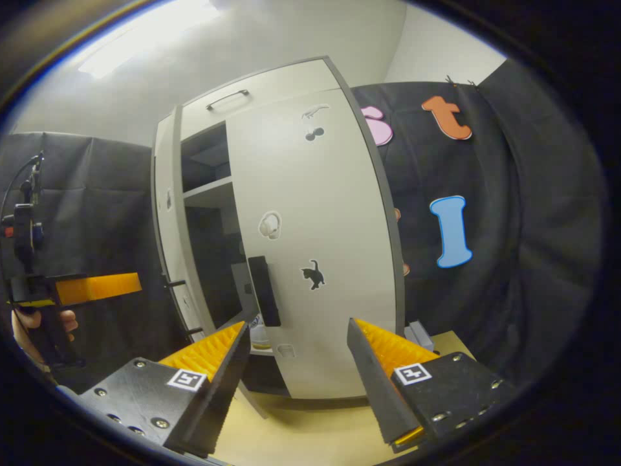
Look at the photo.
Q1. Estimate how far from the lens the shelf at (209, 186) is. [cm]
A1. 43.0 cm from the camera.

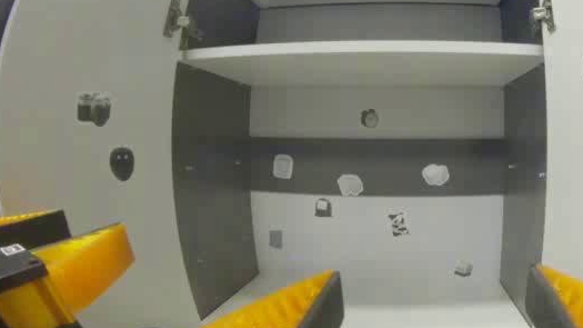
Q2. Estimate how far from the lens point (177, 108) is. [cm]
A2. 50.9 cm from the camera.

